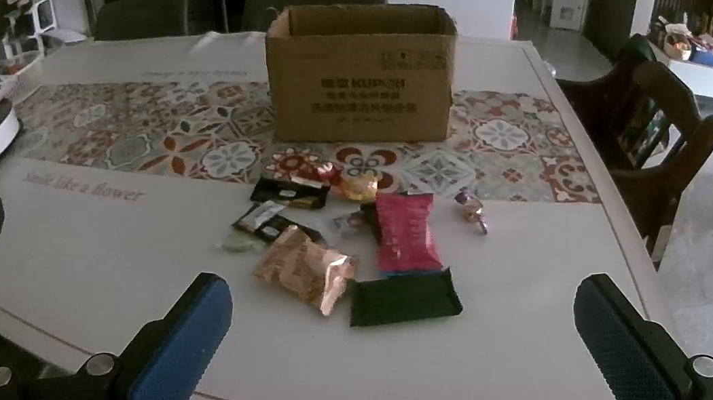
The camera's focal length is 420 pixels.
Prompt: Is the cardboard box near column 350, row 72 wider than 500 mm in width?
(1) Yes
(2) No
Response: 2

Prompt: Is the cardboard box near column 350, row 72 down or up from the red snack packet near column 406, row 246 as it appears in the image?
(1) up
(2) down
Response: 1

